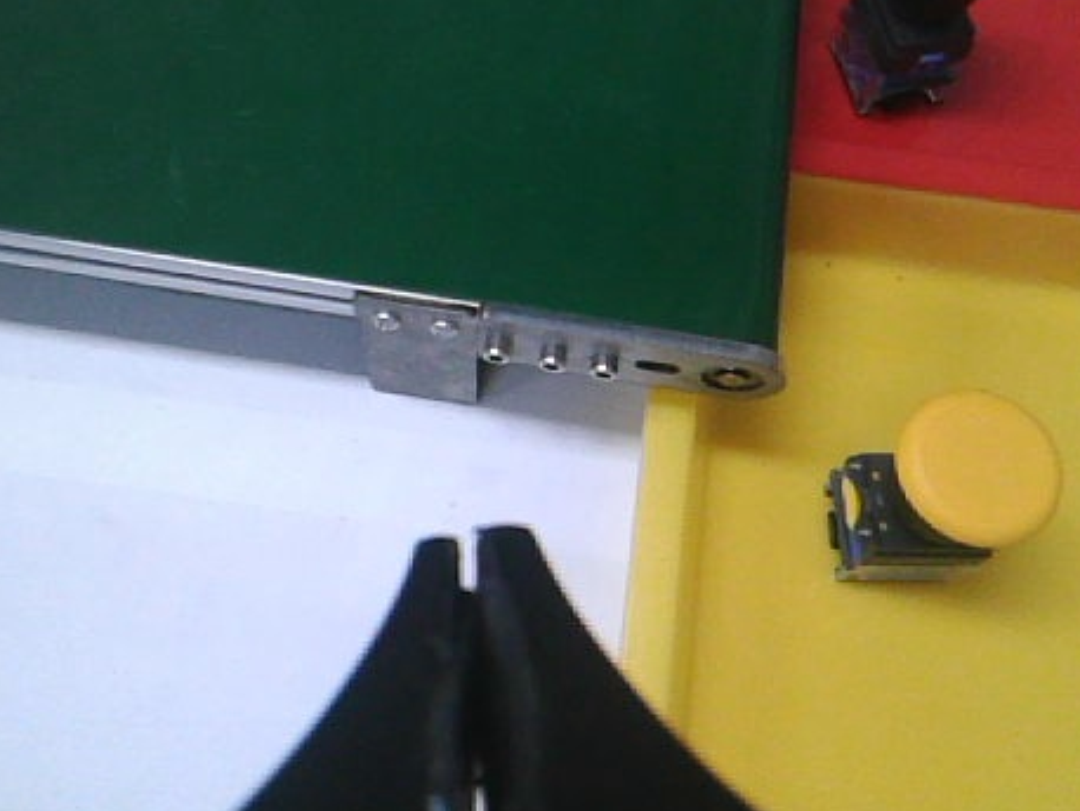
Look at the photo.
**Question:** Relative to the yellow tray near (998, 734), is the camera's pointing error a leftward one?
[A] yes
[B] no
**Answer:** A

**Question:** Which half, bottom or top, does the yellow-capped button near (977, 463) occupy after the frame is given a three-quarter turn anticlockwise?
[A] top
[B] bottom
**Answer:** B

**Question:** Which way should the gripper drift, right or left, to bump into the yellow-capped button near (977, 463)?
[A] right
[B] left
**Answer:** A

